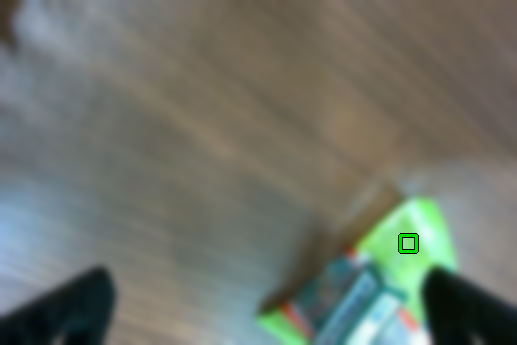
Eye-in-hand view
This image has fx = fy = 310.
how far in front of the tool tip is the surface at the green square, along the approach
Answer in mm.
145
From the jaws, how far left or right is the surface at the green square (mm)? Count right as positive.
121
